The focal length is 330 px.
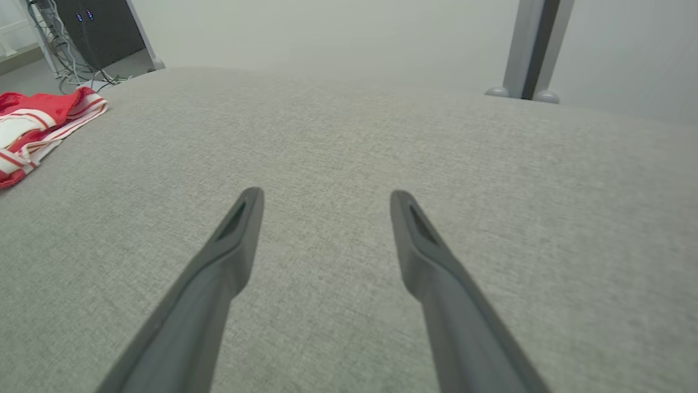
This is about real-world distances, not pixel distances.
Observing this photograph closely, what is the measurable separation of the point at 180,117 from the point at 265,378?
29.7 centimetres

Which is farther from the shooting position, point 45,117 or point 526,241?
point 45,117

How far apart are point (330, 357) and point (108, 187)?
0.229 meters

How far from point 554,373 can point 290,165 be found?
7.63 inches

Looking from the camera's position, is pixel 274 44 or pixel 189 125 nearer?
pixel 189 125

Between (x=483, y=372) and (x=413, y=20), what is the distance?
62.3 cm

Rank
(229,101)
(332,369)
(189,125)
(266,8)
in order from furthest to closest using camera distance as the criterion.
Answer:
(266,8)
(229,101)
(189,125)
(332,369)

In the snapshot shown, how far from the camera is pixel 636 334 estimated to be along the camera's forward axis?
0.446 ft

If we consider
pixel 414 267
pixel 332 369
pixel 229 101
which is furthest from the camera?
pixel 229 101

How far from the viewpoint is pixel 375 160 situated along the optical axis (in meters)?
0.241

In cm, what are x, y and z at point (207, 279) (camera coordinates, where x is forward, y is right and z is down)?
(7.2, -3.2, 1.9)

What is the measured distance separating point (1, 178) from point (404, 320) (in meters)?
0.363

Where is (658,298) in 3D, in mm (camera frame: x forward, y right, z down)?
(147, 137, 45)

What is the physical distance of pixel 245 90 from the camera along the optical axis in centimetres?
38.9

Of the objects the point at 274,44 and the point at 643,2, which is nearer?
the point at 643,2

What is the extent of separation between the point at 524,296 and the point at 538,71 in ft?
1.736

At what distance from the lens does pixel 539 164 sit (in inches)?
8.82

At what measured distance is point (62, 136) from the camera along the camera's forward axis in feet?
1.088

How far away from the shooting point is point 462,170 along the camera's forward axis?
0.734ft

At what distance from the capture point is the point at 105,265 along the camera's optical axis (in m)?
0.189

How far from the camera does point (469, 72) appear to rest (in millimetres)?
585

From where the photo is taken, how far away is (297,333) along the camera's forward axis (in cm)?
14.8

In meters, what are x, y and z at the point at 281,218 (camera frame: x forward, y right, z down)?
(0.202, -0.043, 0.014)
